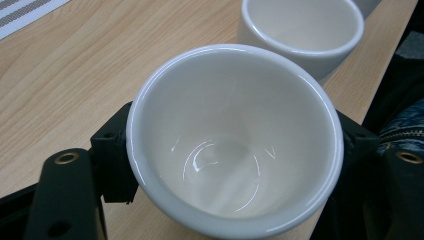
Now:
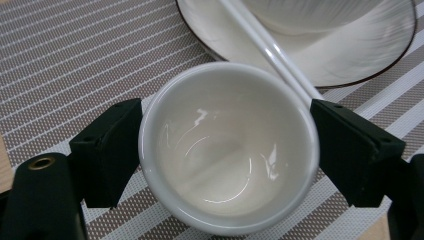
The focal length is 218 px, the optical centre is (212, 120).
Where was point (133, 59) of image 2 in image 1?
out of view
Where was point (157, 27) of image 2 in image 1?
out of view
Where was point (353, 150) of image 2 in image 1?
on the gripper
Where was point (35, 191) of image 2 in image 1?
on the gripper
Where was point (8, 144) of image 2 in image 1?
out of view
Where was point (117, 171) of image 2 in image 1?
on the gripper
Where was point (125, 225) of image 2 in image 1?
out of view
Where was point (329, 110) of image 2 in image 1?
on the gripper
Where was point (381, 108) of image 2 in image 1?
out of view
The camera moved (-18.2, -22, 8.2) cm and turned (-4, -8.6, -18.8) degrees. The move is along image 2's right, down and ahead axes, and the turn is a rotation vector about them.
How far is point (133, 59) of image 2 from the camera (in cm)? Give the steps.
In image 1: out of view, so can't triangulate
Estimated depth ≈ 17.4 cm
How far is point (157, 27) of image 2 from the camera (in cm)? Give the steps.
In image 1: out of view, so can't triangulate
Estimated depth ≈ 18.9 cm
